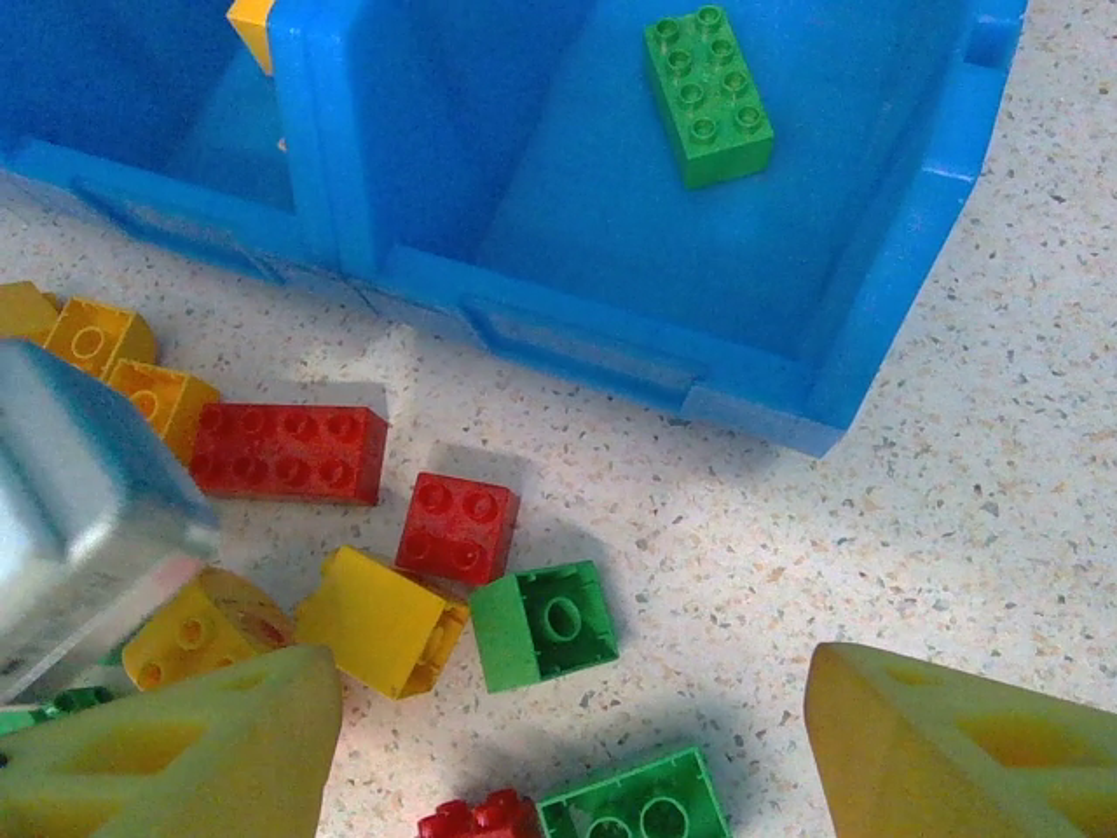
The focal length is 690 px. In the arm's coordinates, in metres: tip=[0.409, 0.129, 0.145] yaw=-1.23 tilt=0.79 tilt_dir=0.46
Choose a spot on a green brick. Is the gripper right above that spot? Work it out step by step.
Green brick: at (545, 625)
Spot straight below the gripper: (619, 667)
Error right in the picture ≈ -0.020 m
Error up in the picture ≈ 0.012 m
Picture right, in the arm's axes = (cos(yaw), sin(yaw)) = (cos(-1.23), sin(-1.23)) = (0.334, -0.942)
Picture up, in the arm's axes = (-sin(yaw), cos(yaw)) = (0.942, 0.334)
Move = error right * picture right + error up * picture up = -0.020 * (0.334, -0.942) + 0.012 * (0.942, 0.334) = (0.005, 0.023) m
New position = tip + move = (0.409, 0.129) + (0.005, 0.023) = (0.414, 0.152) m
Length of the move = sqrt(0.005^2 + 0.023^2) = 0.024 m
Lined up (within 0.02 m)? 0.024 >= 0.02, so no
